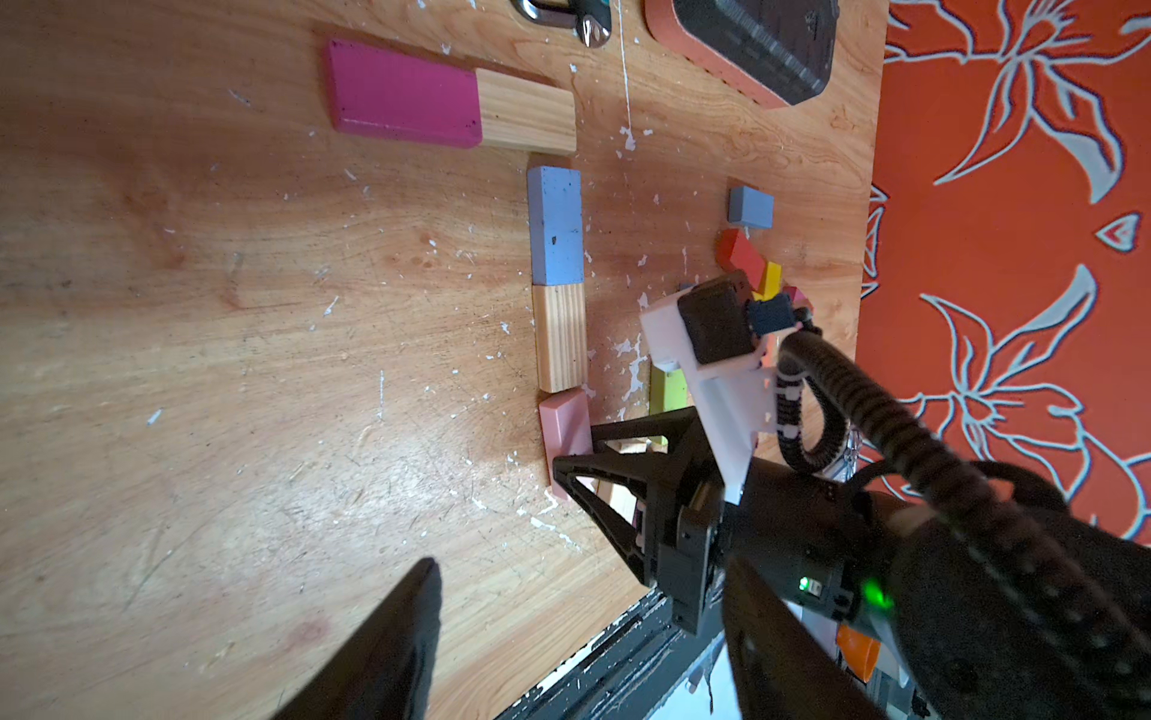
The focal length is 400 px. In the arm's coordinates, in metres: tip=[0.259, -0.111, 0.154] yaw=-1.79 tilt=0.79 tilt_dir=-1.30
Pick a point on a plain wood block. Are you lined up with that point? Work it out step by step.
Plain wood block: pixel (526, 113)
Where the gripper would land if it went straight down: (398, 433)
Error right in the image ≈ 0.065 m
Error up in the image ≈ 0.148 m
Image right, in the arm's axes = (cos(yaw), sin(yaw)) = (cos(-1.79), sin(-1.79)) = (-0.217, -0.976)
Image up, in the arm's axes = (-sin(yaw), cos(yaw)) = (0.976, -0.217)
Move = error right × image right + error up × image up = 0.065 × (-0.217, -0.976) + 0.148 × (0.976, -0.217) = (0.130, -0.096) m
Goal = tip + move = (0.259, -0.111) + (0.130, -0.096) = (0.389, -0.207) m
Length of the move = √(0.130² + (-0.096)²) = 0.162 m
Lined up (within 0.02 m)? 0.162 ≥ 0.02, so no
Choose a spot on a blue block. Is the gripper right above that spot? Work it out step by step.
Blue block: pixel (554, 224)
Where the gripper would land if it went straight down: (398, 433)
Error right in the image ≈ 0.085 m
Error up in the image ≈ 0.098 m
Image right, in the arm's axes = (cos(yaw), sin(yaw)) = (cos(-1.79), sin(-1.79)) = (-0.217, -0.976)
Image up, in the arm's axes = (-sin(yaw), cos(yaw)) = (0.976, -0.217)
Move = error right × image right + error up × image up = 0.085 × (-0.217, -0.976) + 0.098 × (0.976, -0.217) = (0.077, -0.104) m
Goal = tip + move = (0.259, -0.111) + (0.077, -0.104) = (0.336, -0.215) m
Length of the move = √(0.077² + (-0.104)²) = 0.129 m
Lined up (within 0.02 m)? 0.129 ≥ 0.02, so no
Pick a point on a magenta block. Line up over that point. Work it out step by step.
Magenta block: pixel (401, 95)
Where the gripper would land if it went straight down: (398, 433)
Error right in the image ≈ 0.004 m
Error up in the image ≈ 0.139 m
Image right, in the arm's axes = (cos(yaw), sin(yaw)) = (cos(-1.79), sin(-1.79)) = (-0.217, -0.976)
Image up, in the arm's axes = (-sin(yaw), cos(yaw)) = (0.976, -0.217)
Move = error right × image right + error up × image up = 0.004 × (-0.217, -0.976) + 0.139 × (0.976, -0.217) = (0.135, -0.034) m
Goal = tip + move = (0.259, -0.111) + (0.135, -0.034) = (0.394, -0.145) m
Length of the move = √(0.135² + (-0.034)²) = 0.139 m
Lined up before moving (within 0.02 m)? 0.139 ≥ 0.02, so no
